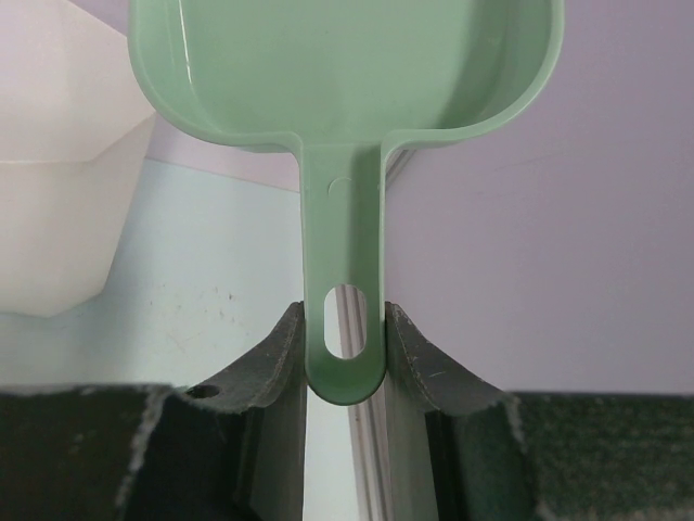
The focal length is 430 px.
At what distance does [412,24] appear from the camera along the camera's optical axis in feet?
0.487

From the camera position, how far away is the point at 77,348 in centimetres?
49.2

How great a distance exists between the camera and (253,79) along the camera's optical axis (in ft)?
0.520

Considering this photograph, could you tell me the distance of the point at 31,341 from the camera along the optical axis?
18.76 inches

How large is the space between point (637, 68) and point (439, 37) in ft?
1.027

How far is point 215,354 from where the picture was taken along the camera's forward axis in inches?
22.04

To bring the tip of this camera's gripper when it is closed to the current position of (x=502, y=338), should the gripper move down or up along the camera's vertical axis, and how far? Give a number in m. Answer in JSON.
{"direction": "down", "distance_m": 0.063}

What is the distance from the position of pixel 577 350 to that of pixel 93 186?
44.3 cm

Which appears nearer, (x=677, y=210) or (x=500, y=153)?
(x=677, y=210)

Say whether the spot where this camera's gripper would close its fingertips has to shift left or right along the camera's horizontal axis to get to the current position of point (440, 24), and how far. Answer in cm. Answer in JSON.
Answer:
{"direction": "right", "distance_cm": 3.2}

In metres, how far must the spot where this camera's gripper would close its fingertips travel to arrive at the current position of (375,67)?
0.088

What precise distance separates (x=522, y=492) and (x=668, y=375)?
0.367m

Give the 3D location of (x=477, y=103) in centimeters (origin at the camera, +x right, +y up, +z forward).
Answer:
(4.4, 5.5, 14.6)

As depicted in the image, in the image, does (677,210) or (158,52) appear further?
(677,210)

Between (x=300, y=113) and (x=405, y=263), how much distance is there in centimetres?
49.8

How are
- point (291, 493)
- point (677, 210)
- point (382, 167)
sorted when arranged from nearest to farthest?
1. point (291, 493)
2. point (382, 167)
3. point (677, 210)

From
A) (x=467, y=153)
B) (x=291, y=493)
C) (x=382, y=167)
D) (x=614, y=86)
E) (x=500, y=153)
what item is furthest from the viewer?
(x=467, y=153)

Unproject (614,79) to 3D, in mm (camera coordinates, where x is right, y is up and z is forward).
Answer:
(236, 165, 377)

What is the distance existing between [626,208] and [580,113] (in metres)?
0.110

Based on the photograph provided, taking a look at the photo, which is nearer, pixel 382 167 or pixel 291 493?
pixel 291 493

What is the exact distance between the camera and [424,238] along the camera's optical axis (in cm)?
60.7

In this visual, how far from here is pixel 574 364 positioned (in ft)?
1.241

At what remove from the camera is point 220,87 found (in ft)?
0.528

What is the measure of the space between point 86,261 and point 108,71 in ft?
0.643

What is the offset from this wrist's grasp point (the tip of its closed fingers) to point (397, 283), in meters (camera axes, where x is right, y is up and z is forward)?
(0.071, -0.014, 0.504)

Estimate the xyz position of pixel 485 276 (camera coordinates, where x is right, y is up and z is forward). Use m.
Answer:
(0.154, -0.015, 0.490)

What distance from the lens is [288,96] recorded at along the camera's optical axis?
157mm
